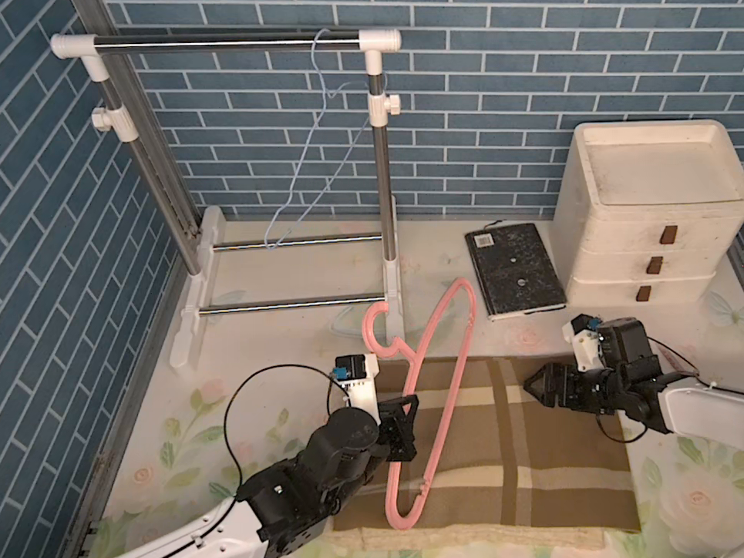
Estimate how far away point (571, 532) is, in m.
0.816
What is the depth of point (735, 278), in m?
1.148
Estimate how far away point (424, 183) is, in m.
1.203
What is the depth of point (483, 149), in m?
1.128
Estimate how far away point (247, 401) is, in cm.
96.0
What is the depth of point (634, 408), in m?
0.711
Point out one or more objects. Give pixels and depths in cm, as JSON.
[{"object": "black notebook", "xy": [516, 273], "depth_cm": 111.2}, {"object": "white drawer cabinet", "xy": [649, 211], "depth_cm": 90.4}, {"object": "metal clothes rack", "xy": [200, 241], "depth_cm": 114.2}]
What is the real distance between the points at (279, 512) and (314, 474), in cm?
4.9
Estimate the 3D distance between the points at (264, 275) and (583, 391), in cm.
65.1
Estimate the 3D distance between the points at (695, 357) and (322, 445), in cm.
72.8
